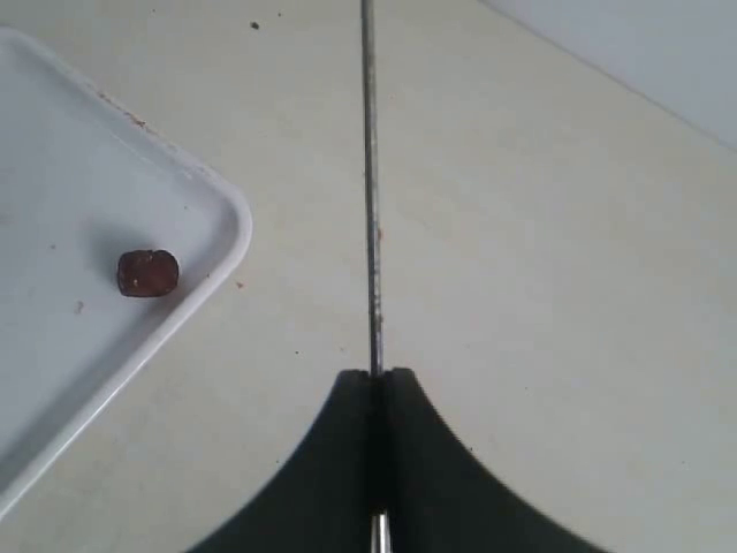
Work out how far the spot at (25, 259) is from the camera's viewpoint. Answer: approx. 0.262 metres
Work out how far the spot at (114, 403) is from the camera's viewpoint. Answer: approx. 0.244 metres
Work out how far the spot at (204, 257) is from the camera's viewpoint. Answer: approx. 0.272 metres
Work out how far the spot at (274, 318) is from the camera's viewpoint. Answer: approx. 0.267 metres
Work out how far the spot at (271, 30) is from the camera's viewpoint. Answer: approx. 0.334 metres
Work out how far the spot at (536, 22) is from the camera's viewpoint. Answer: approx. 0.355 metres
